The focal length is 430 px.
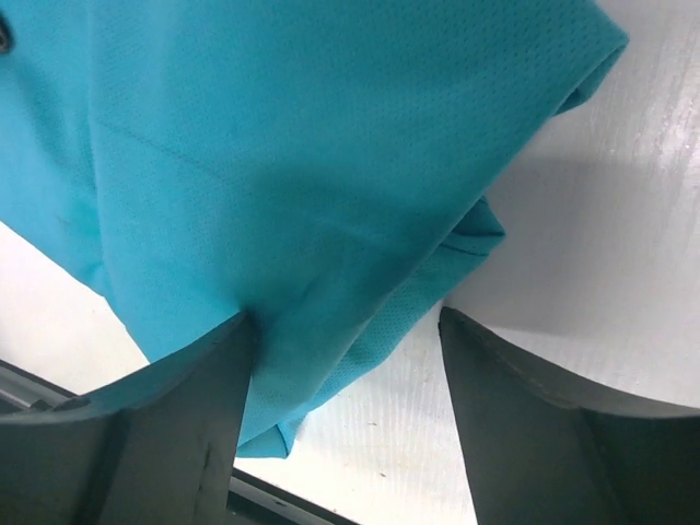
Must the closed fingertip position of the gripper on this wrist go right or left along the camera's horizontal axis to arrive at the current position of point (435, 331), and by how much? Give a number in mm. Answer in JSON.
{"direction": "right", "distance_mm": 35}

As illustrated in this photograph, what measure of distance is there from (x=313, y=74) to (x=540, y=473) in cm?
10.1

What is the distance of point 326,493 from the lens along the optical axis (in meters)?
0.222

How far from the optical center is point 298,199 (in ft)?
0.400

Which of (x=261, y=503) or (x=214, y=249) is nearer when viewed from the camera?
(x=214, y=249)

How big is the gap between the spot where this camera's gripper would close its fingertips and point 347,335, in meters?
0.021

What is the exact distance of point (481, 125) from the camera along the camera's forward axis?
98 millimetres

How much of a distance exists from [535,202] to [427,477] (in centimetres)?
13.0

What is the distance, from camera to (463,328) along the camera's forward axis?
0.121m

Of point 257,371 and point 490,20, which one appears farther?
point 257,371

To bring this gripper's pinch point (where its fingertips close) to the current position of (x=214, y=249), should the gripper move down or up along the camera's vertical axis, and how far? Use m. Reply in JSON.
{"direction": "up", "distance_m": 0.023}

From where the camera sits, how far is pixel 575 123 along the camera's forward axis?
0.397 ft

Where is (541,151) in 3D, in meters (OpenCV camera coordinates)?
(0.058, -0.035, 0.127)

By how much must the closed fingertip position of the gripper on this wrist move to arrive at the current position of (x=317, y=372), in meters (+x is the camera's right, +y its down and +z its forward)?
(-0.009, 0.017, -0.009)

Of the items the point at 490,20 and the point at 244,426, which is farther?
the point at 244,426

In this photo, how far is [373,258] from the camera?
4.65 inches

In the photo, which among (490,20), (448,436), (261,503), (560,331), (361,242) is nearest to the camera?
(490,20)

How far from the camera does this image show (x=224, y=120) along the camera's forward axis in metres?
0.122

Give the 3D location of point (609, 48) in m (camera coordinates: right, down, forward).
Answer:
(0.054, -0.045, 0.087)

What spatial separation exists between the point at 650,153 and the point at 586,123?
0.019 metres

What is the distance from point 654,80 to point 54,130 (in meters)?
0.201

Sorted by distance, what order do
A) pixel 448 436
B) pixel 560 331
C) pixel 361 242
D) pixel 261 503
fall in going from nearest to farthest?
pixel 361 242
pixel 560 331
pixel 448 436
pixel 261 503

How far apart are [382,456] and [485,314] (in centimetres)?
9.0

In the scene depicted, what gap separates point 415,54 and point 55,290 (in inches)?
10.64

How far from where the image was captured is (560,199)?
12.9cm

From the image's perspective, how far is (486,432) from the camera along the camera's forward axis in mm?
99

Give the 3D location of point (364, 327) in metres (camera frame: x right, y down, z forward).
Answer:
(0.005, 0.019, 0.133)
